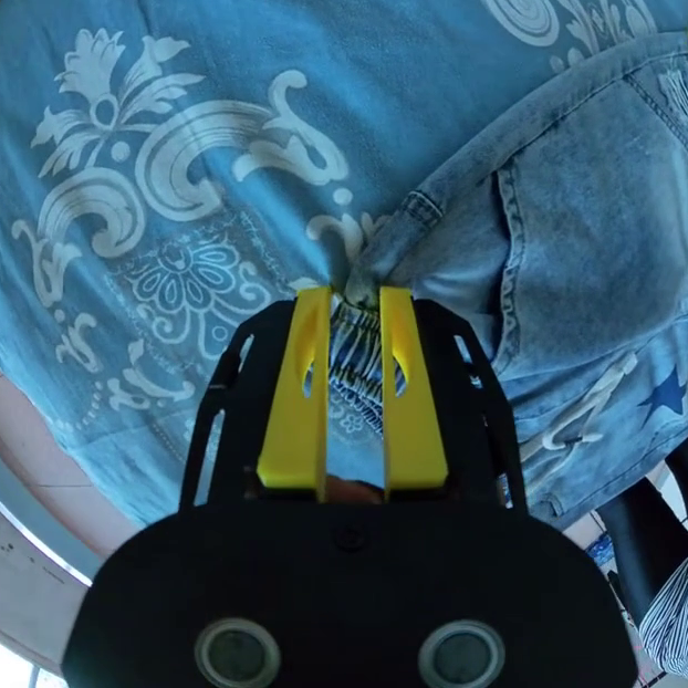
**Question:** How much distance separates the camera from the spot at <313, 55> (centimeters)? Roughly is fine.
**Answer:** 16 cm

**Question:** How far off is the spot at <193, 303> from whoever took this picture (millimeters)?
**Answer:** 239 mm

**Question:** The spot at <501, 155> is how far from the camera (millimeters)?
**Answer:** 194 mm

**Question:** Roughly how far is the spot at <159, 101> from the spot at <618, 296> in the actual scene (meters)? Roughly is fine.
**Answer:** 0.47 m

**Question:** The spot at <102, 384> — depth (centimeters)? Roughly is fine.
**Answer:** 26 cm

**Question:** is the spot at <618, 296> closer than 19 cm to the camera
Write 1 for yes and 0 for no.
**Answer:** 0

